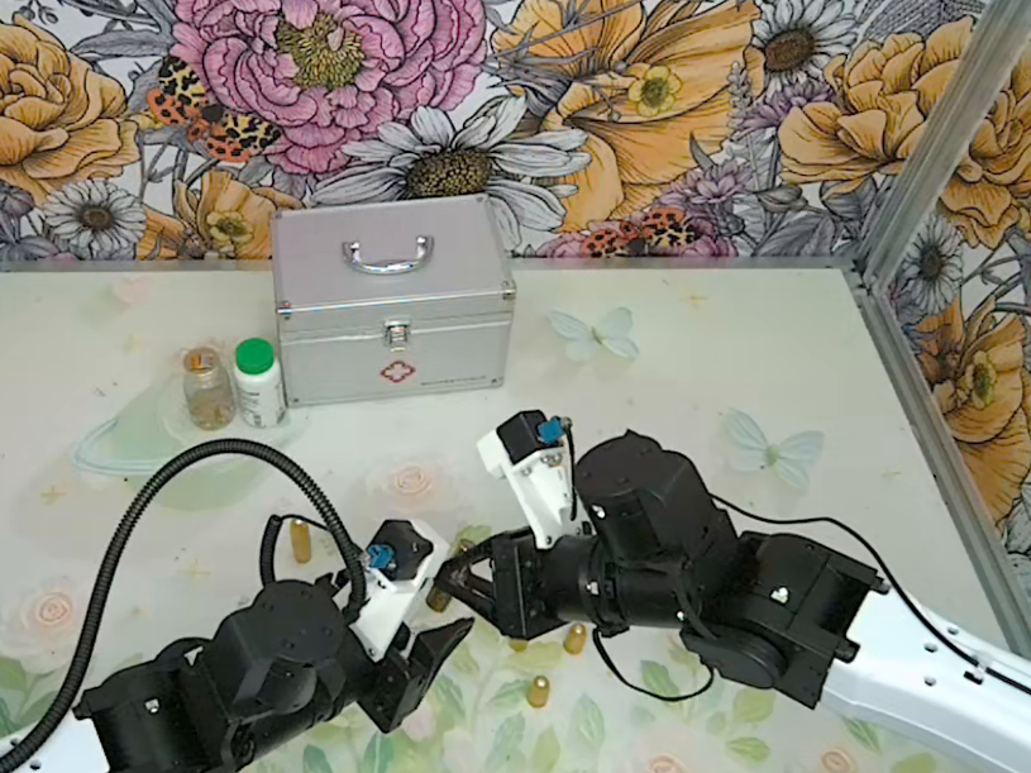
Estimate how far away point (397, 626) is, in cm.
64.3
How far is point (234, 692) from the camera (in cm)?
54.8
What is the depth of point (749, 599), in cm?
53.1
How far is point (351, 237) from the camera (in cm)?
103.6
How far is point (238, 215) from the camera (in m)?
1.222
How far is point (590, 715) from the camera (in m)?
0.876
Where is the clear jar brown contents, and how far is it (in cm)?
(209, 396), 105.5 cm
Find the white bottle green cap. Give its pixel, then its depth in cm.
(257, 361), 101.7 cm
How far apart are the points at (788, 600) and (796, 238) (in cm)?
85.8
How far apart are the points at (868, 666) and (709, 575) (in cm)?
9.6
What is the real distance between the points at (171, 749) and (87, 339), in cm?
69.8
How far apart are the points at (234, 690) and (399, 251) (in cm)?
57.8
